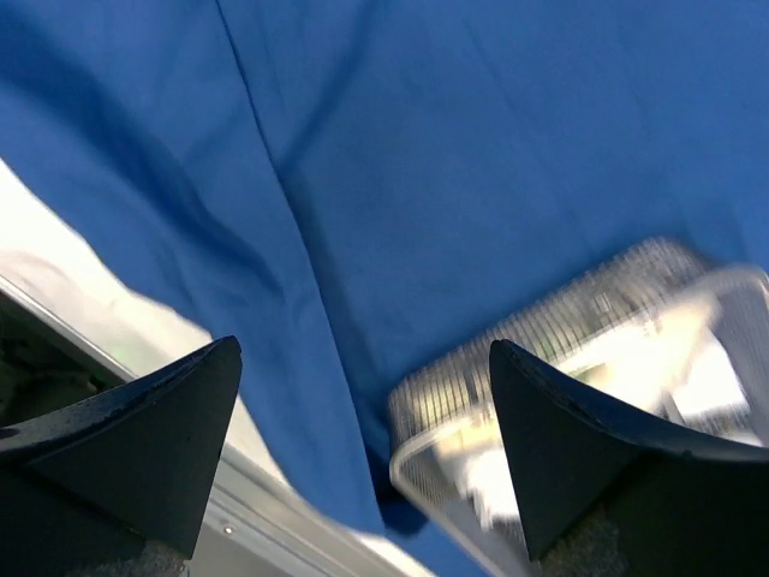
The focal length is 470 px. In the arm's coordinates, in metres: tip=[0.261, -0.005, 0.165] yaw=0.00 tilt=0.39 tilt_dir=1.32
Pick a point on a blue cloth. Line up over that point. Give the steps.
Blue cloth: pixel (343, 180)
Going straight down, the gripper lands at: (353, 197)
Gap right in the picture ≈ -0.005 m
Gap up in the picture ≈ 0.011 m
Picture right, in the arm's axes = (cos(yaw), sin(yaw)) = (cos(0.00), sin(0.00)) = (1.000, 0.000)
Picture up, in the arm's axes = (-sin(yaw), cos(yaw)) = (0.000, 1.000)
Move = gap right × picture right + gap up × picture up = -0.005 × (1.000, 0.000) + 0.011 × (0.000, 1.000) = (-0.005, 0.011) m
Goal = tip + move = (0.261, -0.005) + (-0.005, 0.011) = (0.256, 0.006) m
Length of the move = √((-0.005)² + 0.011²) = 0.012 m
Lined up to begin with (within 0.02 m)? 0.012 < 0.02, so yes
